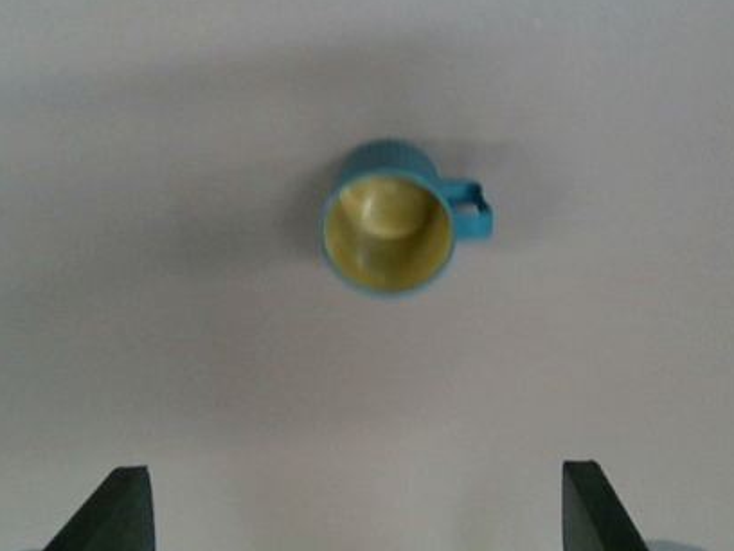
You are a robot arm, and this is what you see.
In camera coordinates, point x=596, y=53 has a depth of 455 mm.
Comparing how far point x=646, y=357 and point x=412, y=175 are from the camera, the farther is point x=646, y=357.
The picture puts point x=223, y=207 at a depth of 517 mm.
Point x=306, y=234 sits 522 mm from the camera.
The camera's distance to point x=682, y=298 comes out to 525 mm.
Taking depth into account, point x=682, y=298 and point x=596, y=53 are 202 mm apart.
